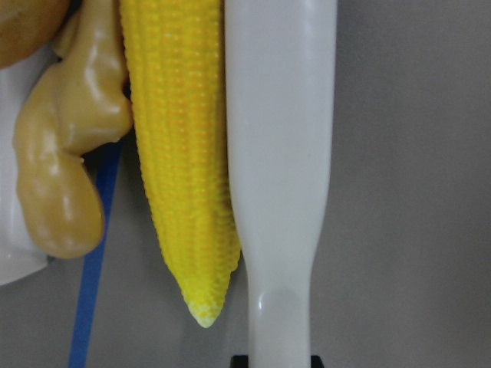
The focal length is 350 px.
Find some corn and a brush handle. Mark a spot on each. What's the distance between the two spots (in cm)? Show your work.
Corn: at (185, 153), depth ~ 13.6 cm
Brush handle: at (280, 153), depth ~ 11.1 cm
Offset across the image ~ 3.4 cm
Depth offset = 13.6 - 11.1 = 2.5 cm
Straight-line distance = sqrt(offset across the image**2 + depth offset**2) = sqrt(3.4**2 + 2.5**2) = 4.2 cm
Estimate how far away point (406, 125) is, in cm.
18.5
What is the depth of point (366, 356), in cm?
21.6
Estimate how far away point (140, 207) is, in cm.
19.1
